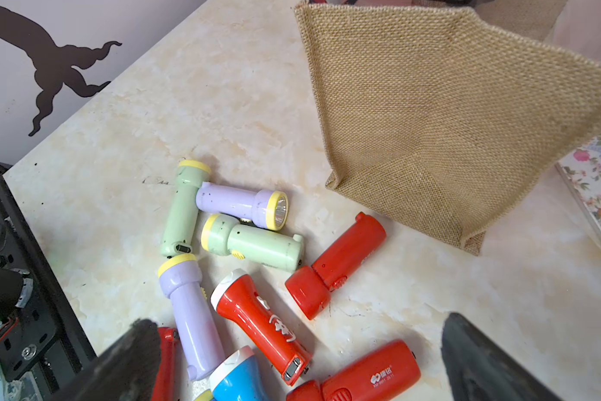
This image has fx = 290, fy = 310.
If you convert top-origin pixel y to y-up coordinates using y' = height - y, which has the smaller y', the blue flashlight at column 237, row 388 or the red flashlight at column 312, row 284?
the blue flashlight

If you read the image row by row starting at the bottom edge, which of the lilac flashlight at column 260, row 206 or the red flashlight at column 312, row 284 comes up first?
the red flashlight

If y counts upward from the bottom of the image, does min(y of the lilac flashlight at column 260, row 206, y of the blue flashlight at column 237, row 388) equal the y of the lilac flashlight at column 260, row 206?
no

